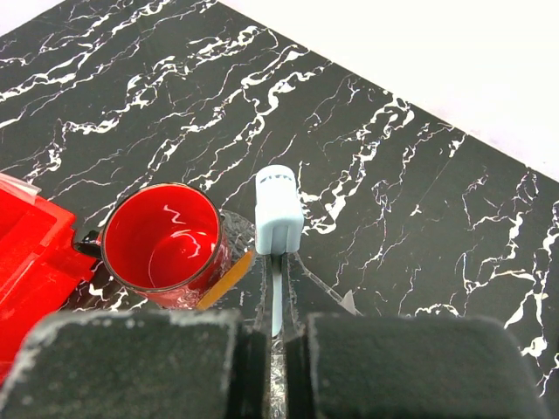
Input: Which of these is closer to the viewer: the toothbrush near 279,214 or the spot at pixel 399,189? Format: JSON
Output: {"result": "toothbrush near 279,214"}
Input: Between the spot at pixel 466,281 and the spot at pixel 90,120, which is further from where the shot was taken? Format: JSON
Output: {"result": "spot at pixel 90,120"}
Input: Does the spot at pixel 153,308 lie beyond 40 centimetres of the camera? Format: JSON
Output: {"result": false}
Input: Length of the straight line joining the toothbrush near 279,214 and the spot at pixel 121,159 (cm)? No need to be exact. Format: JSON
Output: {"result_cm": 34}
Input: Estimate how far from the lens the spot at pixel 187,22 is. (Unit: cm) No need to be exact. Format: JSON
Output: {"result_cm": 50}
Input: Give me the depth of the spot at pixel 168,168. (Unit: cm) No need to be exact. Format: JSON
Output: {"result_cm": 38}
